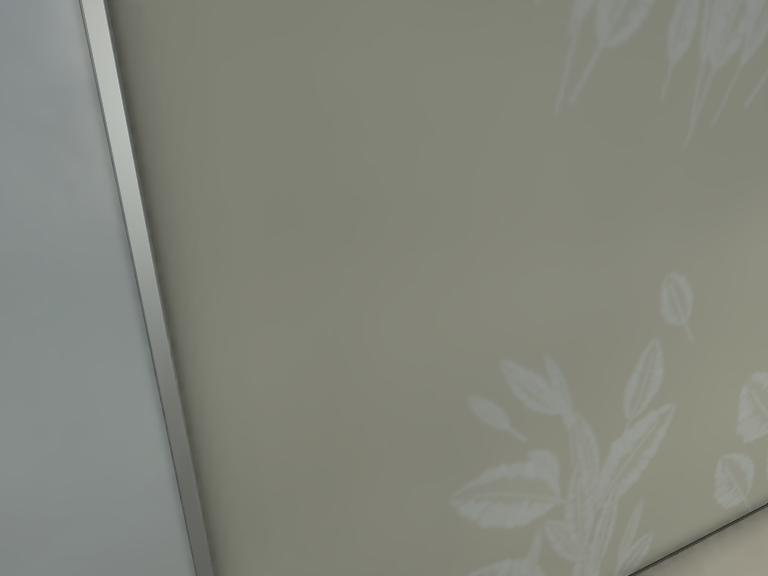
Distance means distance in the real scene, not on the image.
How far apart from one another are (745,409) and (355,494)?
2.174 ft

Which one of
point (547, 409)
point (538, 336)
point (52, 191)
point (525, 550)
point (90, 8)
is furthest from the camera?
point (525, 550)

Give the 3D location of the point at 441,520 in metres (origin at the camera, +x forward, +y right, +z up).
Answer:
(0.558, 0.066, -0.267)

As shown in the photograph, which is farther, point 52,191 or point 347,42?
point 347,42

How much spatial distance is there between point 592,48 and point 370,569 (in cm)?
57.8

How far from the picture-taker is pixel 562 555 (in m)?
0.681

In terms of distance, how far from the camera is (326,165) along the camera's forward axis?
38.2 centimetres

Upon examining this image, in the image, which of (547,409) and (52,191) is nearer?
(52,191)

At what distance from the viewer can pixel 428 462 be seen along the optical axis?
52.2 cm

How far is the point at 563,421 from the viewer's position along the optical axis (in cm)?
59.4

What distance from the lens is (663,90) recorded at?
1.646 ft

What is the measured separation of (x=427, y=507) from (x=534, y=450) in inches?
5.89

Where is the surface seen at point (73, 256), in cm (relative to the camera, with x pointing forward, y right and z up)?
(31.8, -20.3, 2.1)

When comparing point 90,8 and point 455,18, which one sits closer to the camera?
point 90,8

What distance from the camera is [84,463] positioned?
1.182ft

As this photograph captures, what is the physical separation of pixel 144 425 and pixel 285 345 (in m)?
0.121

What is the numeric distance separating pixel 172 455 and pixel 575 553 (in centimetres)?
59.2

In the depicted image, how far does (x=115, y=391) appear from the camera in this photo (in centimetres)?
35.4

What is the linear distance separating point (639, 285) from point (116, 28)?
1.862ft

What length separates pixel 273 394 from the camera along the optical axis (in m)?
0.423

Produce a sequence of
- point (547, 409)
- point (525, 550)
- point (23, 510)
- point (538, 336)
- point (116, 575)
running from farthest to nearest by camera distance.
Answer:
1. point (525, 550)
2. point (547, 409)
3. point (538, 336)
4. point (116, 575)
5. point (23, 510)

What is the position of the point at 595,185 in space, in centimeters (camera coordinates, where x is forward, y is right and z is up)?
(50.2, 21.9, 10.6)

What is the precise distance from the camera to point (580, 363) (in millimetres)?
575
